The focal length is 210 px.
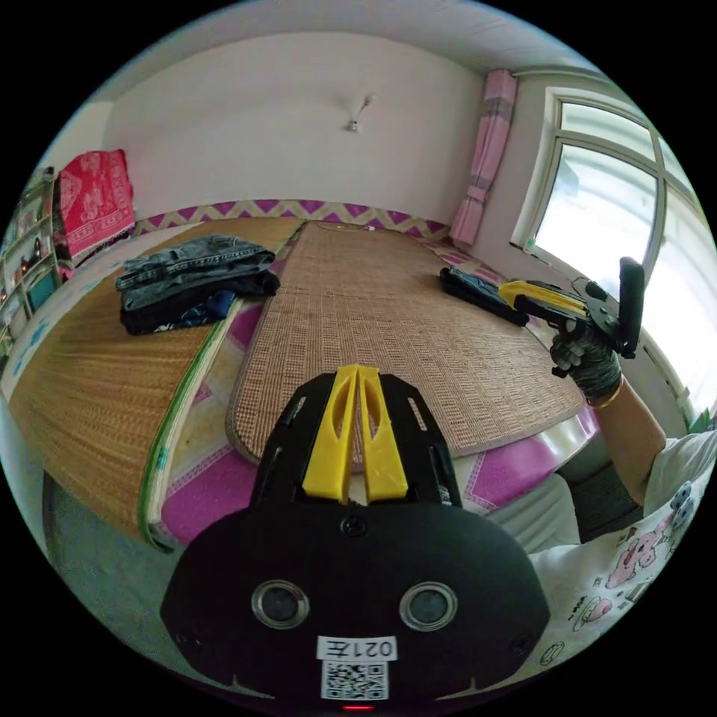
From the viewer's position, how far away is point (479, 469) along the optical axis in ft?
0.817

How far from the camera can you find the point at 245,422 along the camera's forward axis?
0.239m

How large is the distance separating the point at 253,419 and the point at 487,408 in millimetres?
368

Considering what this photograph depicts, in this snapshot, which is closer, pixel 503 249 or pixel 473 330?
pixel 473 330

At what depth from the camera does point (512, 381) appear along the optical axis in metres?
0.400

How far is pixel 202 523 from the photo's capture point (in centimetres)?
14.7

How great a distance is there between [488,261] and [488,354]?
54.95 inches

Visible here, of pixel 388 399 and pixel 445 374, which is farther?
pixel 445 374

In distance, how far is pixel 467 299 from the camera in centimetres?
66.2

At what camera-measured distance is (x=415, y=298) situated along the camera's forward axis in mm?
591

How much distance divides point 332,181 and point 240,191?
2.568ft

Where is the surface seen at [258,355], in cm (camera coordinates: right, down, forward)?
(-17.3, -1.4, 32.3)

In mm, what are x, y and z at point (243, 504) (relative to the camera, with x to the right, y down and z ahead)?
(-129, 152, 177)

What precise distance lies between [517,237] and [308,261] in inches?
58.70

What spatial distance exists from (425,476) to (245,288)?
478 millimetres

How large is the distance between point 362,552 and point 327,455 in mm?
36

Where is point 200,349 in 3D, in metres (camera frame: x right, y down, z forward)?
(-0.273, -0.023, 0.293)

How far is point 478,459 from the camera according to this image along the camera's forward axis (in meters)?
0.259

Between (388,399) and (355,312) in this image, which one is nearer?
(388,399)

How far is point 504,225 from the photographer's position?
1.168m

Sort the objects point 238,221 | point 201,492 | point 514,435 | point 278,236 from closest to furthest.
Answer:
point 201,492, point 514,435, point 278,236, point 238,221

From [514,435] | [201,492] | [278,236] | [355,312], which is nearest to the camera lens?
[201,492]

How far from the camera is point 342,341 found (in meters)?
0.385
